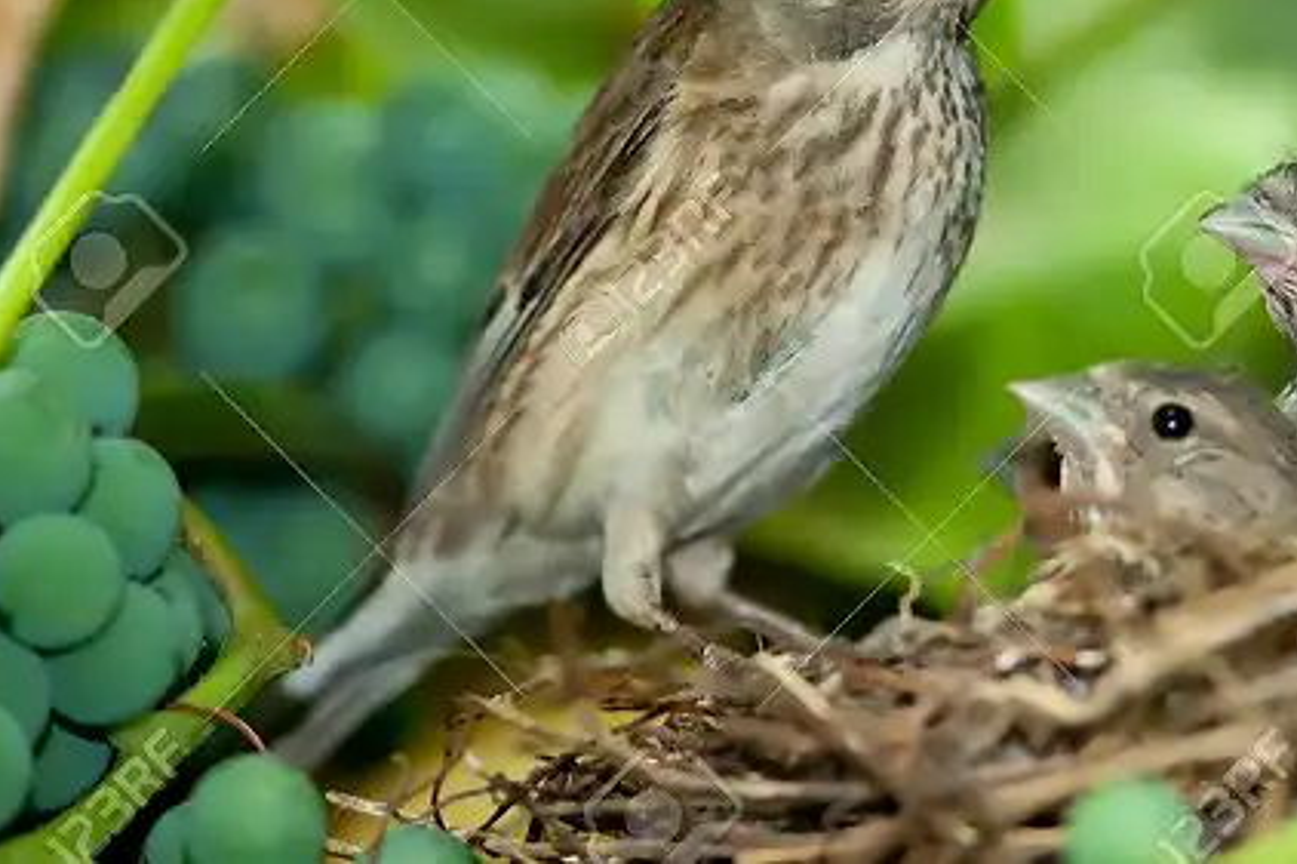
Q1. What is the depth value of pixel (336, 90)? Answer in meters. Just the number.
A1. 0.555

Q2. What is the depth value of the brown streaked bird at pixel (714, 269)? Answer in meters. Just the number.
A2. 0.496

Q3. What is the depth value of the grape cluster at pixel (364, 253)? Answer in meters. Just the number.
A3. 0.525

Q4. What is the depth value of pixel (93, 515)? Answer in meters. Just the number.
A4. 0.452

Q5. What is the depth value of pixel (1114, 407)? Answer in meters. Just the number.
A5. 0.482

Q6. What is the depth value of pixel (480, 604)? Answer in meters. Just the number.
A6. 0.531

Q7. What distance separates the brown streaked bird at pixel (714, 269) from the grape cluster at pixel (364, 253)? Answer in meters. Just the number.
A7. 0.054

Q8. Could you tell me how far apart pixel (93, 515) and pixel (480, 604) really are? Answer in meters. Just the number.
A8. 0.087

